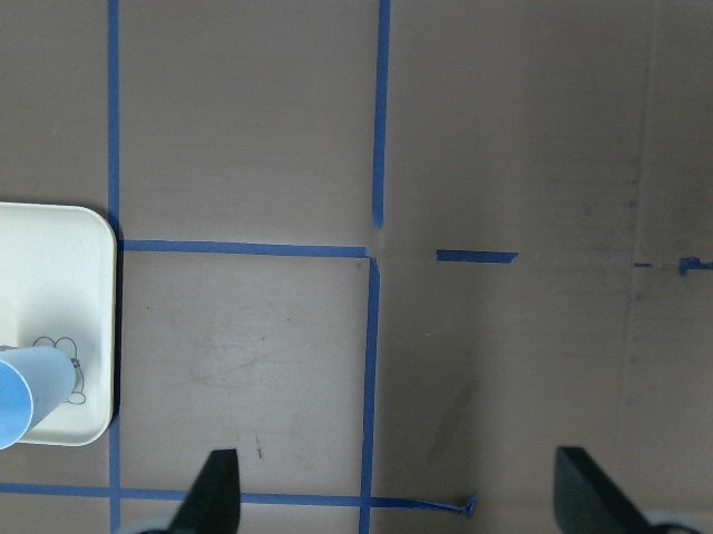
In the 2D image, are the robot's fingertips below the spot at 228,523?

no

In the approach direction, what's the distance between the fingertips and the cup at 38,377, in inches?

9.9

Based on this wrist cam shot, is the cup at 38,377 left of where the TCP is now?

yes

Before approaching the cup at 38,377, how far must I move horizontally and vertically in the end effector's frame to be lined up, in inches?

left: 10.7, down: 2.2

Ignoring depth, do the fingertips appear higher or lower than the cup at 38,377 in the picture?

lower

